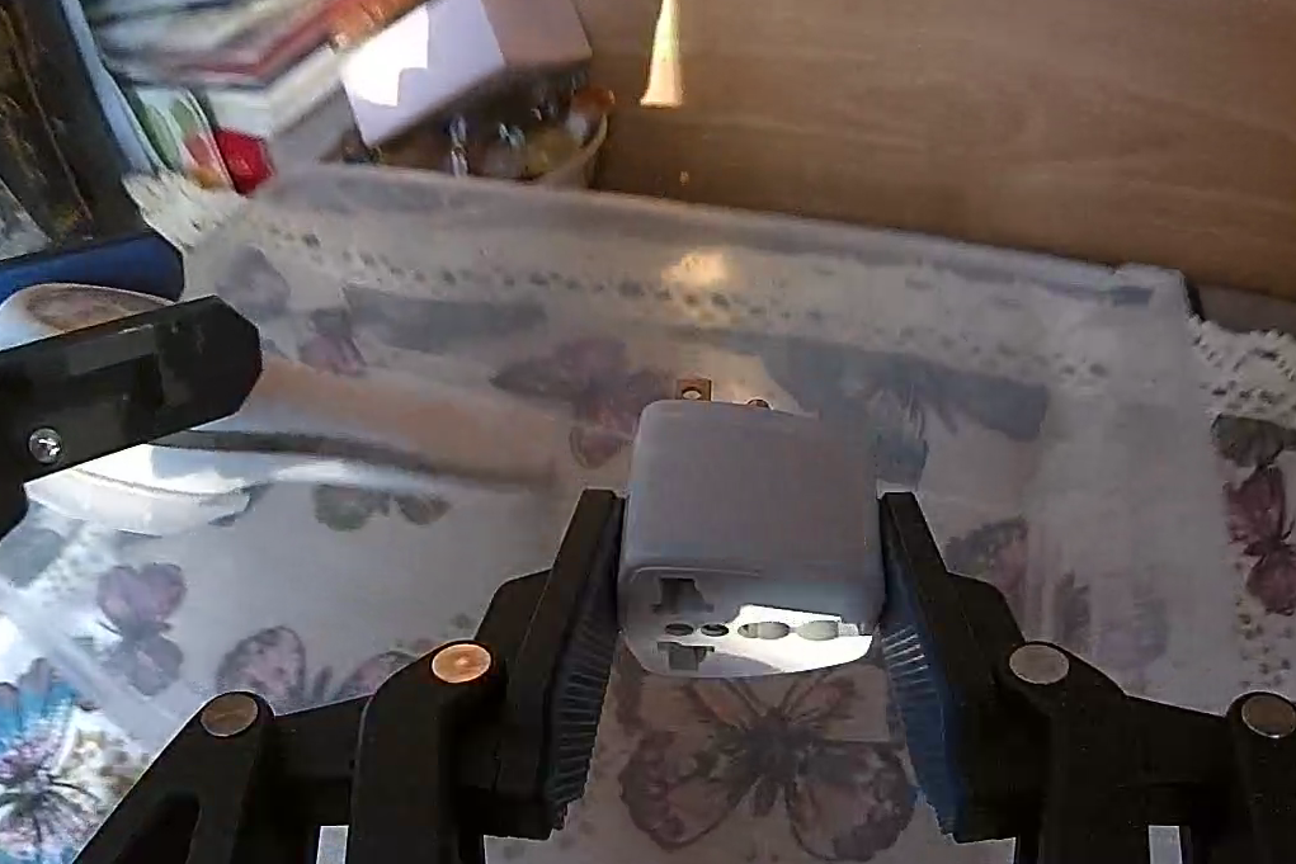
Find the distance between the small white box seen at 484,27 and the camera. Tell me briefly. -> The distance between the lens and the small white box seen at 484,27 is 9.2 inches.
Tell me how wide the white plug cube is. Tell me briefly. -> The white plug cube has a width of 1.3 inches.
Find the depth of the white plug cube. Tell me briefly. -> The depth of the white plug cube is 3.7 inches.
